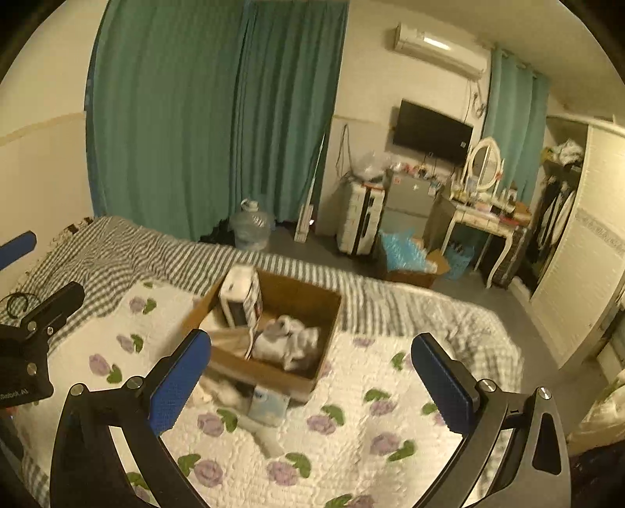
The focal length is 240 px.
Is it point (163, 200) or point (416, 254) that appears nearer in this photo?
point (163, 200)

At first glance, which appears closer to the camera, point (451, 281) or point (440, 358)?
point (440, 358)

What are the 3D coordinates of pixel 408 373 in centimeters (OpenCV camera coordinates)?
(19.5, 22.3, 42.3)

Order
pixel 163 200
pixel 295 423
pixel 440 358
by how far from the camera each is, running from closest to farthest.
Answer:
pixel 440 358
pixel 295 423
pixel 163 200

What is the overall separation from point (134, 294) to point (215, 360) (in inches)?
12.14

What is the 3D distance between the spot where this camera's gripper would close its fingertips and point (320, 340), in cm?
28.4

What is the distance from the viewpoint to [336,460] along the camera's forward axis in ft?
0.914

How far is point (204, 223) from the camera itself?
1.924 m

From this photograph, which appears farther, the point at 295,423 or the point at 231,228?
the point at 231,228

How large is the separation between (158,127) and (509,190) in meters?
3.013

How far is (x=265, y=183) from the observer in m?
2.261

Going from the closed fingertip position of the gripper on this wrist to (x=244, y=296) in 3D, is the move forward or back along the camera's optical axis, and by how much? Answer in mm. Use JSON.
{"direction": "forward", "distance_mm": 257}

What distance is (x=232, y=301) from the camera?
1.255ft

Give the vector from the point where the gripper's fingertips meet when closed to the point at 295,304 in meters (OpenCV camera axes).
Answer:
(-0.034, 0.048, 0.352)

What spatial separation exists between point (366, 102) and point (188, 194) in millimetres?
1663

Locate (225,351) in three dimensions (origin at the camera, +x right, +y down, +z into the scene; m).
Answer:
(-0.121, 0.126, 0.311)

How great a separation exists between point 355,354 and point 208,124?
1913 millimetres

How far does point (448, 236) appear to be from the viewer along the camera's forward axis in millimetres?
1820

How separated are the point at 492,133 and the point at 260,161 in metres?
2.315

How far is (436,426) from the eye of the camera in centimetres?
29.0

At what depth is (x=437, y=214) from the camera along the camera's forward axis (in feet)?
6.477

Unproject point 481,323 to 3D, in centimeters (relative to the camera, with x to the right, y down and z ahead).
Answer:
(45.2, 16.2, 51.0)

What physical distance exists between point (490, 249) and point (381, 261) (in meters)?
1.413

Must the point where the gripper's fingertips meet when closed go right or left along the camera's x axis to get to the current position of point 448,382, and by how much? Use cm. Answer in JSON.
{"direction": "right", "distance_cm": 4.9}

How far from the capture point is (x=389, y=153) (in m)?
1.923

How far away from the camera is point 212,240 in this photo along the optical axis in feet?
6.485

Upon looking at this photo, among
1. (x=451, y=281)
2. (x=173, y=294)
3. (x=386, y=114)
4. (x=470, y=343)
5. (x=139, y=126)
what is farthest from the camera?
(x=451, y=281)
